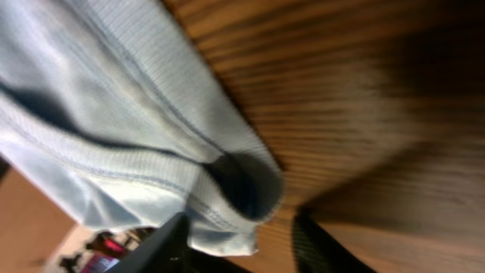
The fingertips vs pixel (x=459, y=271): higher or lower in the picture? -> higher
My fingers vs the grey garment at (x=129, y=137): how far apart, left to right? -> 32 mm left
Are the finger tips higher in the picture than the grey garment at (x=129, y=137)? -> no
